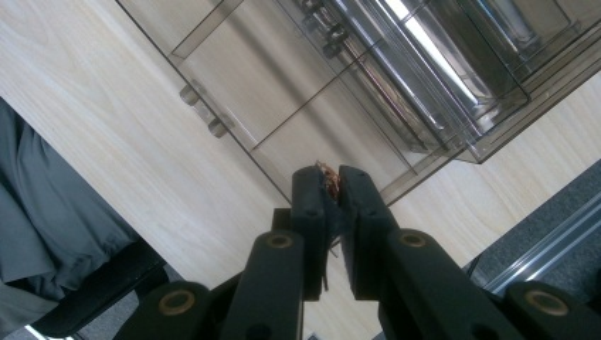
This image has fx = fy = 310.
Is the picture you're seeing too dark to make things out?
No, it's bright enough
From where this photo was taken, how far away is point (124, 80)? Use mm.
255 millimeters
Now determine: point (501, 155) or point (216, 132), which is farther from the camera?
Point (501, 155)
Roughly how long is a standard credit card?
About 8.6 cm
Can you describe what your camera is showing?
I'm looking down at a pale wood-grain table with a see-through plastic organiser on it, divided into sections and holding some shiny metallic items. My dark gripper fingers reach in from the bottom, with a small brownish-orange scrap at their tips. Dark grey fabric and a black armrest-like part are visible at the left.
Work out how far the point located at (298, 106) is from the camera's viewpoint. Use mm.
255 millimeters
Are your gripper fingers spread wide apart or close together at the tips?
Close together
